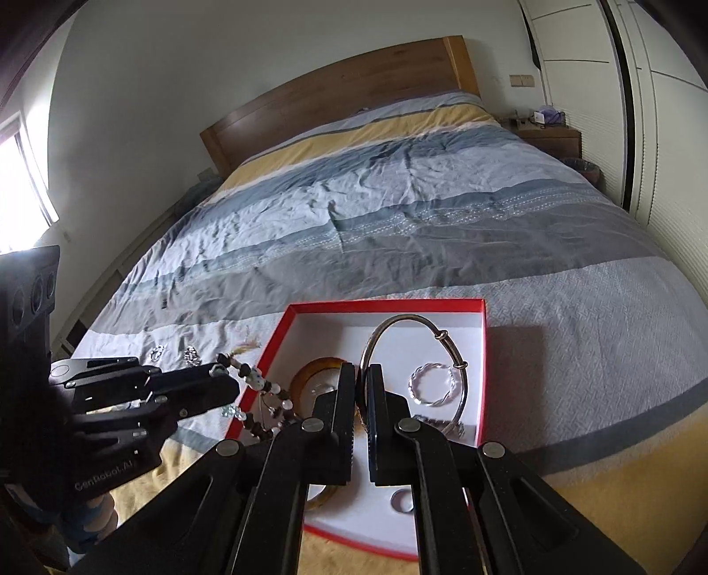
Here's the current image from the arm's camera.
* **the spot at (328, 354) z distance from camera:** 28 cm
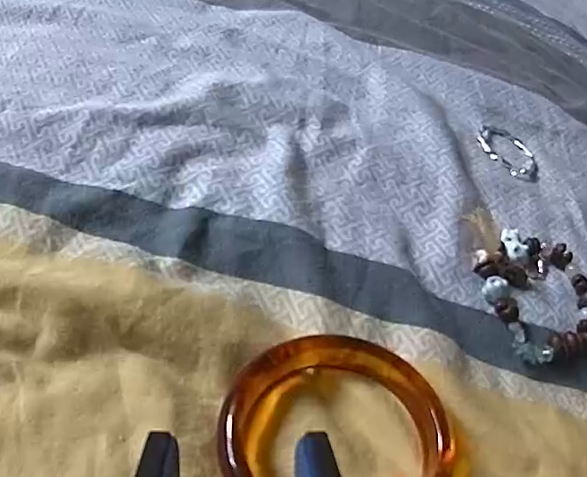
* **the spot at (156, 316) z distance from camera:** 18 cm
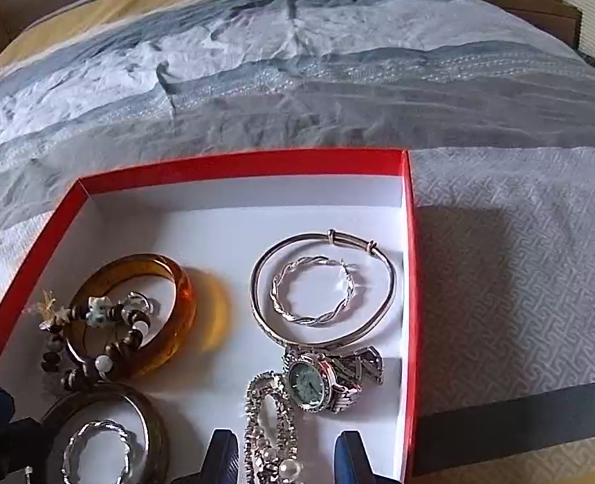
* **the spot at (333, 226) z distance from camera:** 23 cm
